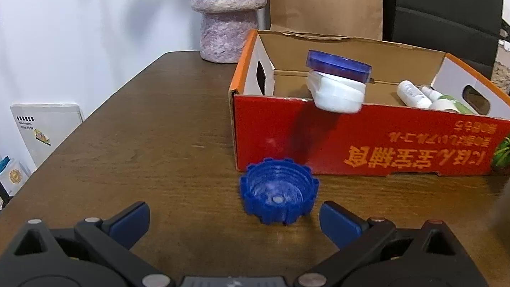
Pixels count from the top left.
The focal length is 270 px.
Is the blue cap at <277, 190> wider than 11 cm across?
No.
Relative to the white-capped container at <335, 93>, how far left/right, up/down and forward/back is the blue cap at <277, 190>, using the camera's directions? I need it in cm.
2.0 cm to the left, 5.8 cm down and 5.5 cm forward.
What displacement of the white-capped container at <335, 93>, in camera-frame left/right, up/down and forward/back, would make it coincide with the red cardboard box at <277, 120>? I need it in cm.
2.0 cm to the left, 1.0 cm down and 5.8 cm forward.
